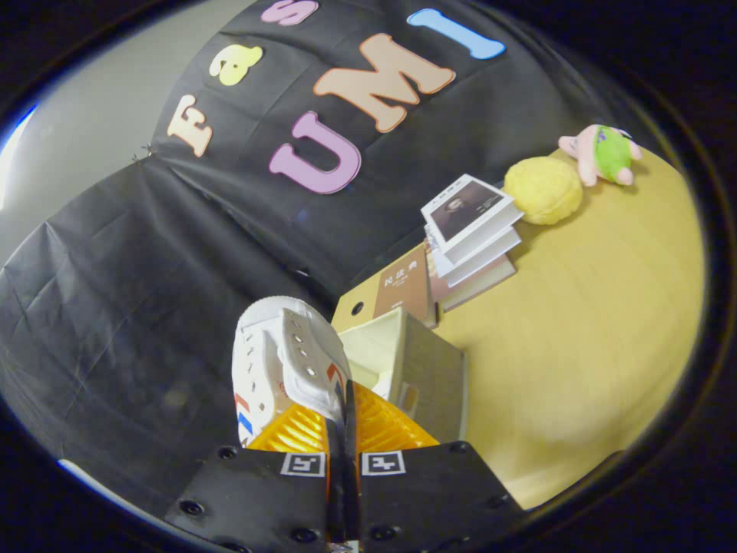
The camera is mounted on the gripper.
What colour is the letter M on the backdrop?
The letter M is orange.
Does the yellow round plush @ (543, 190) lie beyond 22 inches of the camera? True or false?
False
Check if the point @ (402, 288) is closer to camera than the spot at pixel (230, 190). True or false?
True
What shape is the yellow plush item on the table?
Round, like a ball
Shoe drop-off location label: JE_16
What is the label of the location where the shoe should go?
JE_16
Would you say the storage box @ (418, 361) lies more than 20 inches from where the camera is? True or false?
False
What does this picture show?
A gripper with orange fingers holds a white shoe over an open box on a table, with books, soft toys and a black cloth backdrop with letters behind.
